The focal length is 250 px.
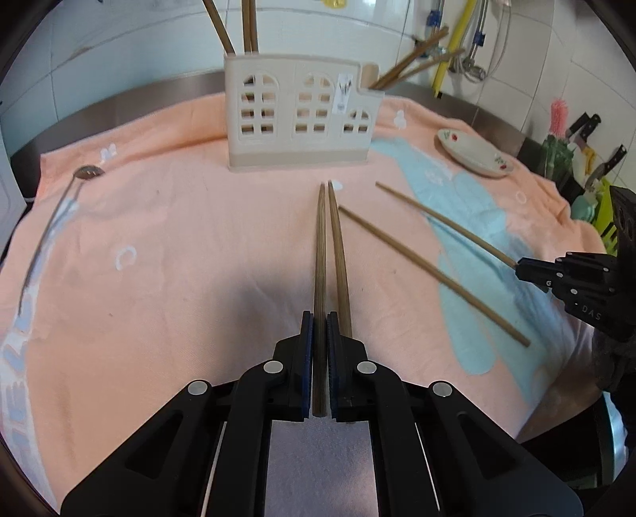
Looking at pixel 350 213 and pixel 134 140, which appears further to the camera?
pixel 134 140

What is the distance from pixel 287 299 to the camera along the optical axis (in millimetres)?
169

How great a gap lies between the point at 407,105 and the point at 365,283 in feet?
1.418

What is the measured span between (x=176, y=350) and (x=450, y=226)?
0.287 meters

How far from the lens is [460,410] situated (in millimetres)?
53

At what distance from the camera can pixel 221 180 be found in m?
0.255

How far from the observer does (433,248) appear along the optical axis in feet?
0.741

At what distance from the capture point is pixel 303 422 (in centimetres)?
11.6

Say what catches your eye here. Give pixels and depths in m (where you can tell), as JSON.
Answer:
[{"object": "metal spoon", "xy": [86, 173]}, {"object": "brown chopstick", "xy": [320, 247], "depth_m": 0.203}, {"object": "cream utensil holder", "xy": [302, 115], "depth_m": 0.242}]

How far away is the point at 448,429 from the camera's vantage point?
0.047 m

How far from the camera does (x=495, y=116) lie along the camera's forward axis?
0.446m

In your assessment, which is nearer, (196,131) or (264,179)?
(264,179)

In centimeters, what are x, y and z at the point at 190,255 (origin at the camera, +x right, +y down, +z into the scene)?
(-10.7, -0.2, 18.2)

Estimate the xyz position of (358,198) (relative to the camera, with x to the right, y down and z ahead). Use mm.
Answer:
(42, -65, 263)

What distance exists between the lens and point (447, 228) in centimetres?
25.2

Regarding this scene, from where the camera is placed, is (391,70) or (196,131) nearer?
(391,70)

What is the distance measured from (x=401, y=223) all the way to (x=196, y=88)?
35.3 centimetres

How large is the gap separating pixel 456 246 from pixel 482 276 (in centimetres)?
4.4
